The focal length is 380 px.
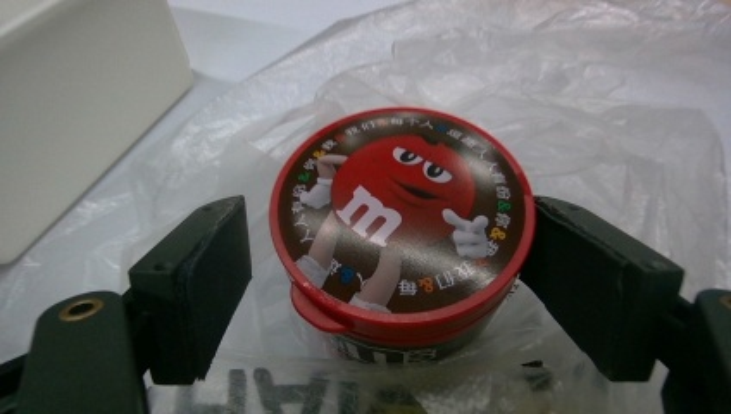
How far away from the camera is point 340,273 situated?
0.234 ft

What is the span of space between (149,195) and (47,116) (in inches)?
2.09

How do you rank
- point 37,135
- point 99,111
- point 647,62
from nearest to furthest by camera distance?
1. point 37,135
2. point 99,111
3. point 647,62

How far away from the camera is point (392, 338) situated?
0.234 feet

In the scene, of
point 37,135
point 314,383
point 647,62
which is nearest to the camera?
point 314,383

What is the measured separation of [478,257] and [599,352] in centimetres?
3.1

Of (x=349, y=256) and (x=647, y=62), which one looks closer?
(x=349, y=256)

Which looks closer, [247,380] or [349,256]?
[349,256]

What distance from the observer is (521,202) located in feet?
0.259

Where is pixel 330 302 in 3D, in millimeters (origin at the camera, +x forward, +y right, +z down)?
(68, -6, 17)

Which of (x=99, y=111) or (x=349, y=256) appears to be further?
(x=99, y=111)

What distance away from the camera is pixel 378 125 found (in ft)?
0.299

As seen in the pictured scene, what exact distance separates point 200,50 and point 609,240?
285mm

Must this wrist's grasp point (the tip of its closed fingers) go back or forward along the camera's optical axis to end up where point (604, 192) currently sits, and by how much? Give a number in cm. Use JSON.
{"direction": "forward", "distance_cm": 5.4}

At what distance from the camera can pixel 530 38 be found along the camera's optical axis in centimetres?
24.4

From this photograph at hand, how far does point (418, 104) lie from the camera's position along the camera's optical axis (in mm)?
215

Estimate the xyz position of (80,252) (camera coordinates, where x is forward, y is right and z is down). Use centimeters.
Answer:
(17.6, -13.5, 2.1)

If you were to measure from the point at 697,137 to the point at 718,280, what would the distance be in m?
0.082

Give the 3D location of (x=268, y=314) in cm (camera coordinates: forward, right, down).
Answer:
(14.3, -3.7, 4.1)

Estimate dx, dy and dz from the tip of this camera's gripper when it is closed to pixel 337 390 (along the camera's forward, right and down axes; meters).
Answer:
(0.005, -0.017, 0.049)

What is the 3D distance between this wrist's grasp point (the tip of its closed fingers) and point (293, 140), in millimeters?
115

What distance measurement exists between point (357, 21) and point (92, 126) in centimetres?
18.8

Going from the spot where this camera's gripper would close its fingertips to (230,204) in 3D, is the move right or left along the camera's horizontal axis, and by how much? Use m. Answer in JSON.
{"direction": "left", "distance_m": 0.041}

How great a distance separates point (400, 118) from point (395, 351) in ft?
0.177

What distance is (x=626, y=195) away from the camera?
16.4 centimetres

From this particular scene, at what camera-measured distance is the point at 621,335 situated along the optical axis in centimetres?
6.8

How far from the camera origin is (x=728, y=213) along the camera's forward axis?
6.18 inches
